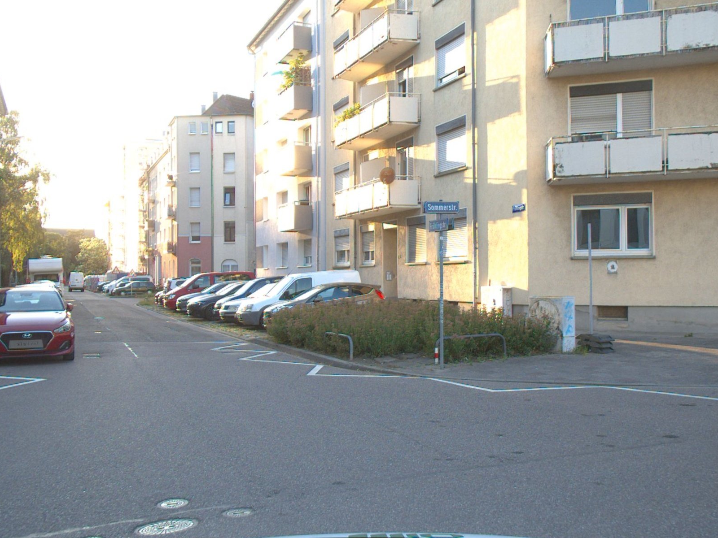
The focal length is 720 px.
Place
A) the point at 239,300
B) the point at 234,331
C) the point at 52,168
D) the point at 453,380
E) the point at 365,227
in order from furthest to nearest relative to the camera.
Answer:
1. the point at 52,168
2. the point at 365,227
3. the point at 239,300
4. the point at 234,331
5. the point at 453,380

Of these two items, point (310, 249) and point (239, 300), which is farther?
point (310, 249)

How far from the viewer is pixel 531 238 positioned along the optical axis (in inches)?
779

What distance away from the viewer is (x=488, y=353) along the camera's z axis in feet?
47.4

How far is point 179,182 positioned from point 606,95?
2427 inches

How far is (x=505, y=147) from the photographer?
20.9 metres

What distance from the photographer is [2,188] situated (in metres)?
59.3

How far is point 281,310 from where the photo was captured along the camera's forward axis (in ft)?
62.3

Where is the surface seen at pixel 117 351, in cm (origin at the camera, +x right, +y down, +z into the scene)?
(-549, 179, 1657)

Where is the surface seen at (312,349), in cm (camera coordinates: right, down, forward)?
(-102, 170, 1602)

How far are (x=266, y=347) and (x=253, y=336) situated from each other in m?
3.32

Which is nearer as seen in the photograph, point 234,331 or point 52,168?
point 234,331

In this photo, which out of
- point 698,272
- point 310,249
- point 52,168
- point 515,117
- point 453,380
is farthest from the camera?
point 52,168

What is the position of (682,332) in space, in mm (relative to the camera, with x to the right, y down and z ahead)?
(7993, 1500, 17803)

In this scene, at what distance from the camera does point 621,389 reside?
1040 centimetres

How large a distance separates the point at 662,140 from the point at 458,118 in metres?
7.26

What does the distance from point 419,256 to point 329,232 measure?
907cm

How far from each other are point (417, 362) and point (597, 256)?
8029 millimetres

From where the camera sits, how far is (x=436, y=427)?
743 centimetres

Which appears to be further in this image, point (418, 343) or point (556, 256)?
point (556, 256)

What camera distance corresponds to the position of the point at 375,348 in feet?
48.5

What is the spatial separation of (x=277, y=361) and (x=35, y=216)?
63.8 m

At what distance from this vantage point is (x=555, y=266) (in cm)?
1959
